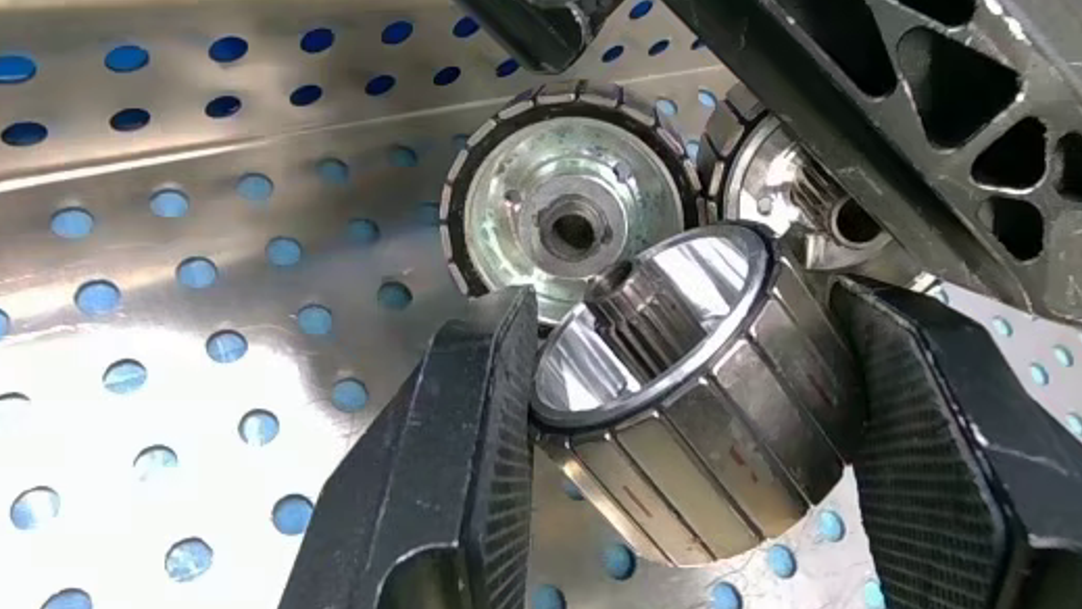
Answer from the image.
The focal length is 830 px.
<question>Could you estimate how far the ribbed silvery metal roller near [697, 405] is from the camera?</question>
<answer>about 8.0 centimetres</answer>
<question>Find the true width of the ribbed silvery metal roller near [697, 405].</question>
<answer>about 3.2 centimetres</answer>
